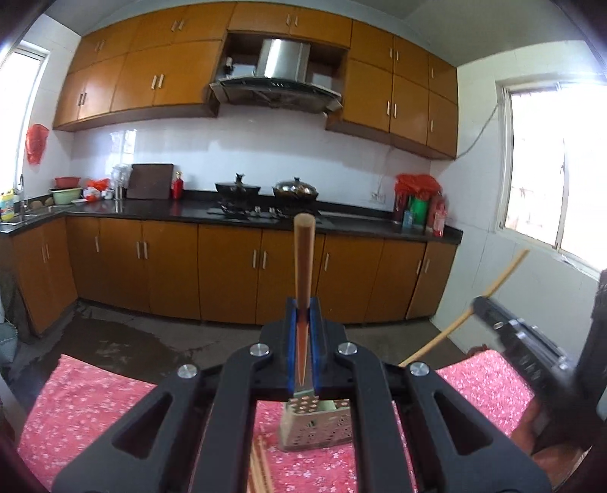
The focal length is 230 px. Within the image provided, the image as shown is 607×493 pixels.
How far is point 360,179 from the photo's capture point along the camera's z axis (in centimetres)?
195.7

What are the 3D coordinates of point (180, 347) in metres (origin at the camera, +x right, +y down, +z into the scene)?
(-0.764, 0.631, 1.225)

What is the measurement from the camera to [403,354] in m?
1.439

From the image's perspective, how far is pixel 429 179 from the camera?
1.888m

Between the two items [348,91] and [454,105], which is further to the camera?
[454,105]

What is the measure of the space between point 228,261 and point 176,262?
13.30 inches

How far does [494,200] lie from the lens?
4.214 ft

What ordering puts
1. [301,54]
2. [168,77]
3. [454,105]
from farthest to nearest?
[454,105]
[301,54]
[168,77]

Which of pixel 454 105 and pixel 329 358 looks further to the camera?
pixel 454 105

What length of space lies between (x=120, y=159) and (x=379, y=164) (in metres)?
2.375

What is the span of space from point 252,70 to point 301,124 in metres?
0.664

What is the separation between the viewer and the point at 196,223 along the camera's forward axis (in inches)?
49.74

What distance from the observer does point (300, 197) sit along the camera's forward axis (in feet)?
5.003

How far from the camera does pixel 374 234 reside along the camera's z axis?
1484 millimetres

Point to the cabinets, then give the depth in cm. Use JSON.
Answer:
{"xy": [228, 281], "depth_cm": 140.5}

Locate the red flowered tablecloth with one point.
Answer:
(94,394)

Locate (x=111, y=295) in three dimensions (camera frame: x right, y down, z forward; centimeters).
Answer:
(-141.4, 35.7, 127.7)

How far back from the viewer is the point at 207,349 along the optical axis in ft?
4.175

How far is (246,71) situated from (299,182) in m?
1.122
